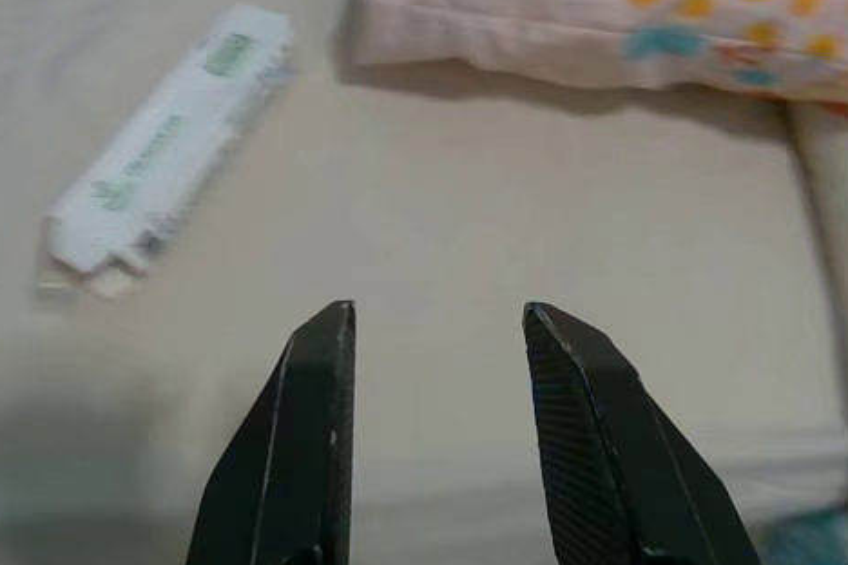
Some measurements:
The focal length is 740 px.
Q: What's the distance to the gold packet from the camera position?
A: There isn't a gold packet in this view.
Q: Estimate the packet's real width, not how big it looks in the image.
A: 46 mm
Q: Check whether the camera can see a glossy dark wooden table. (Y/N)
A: N
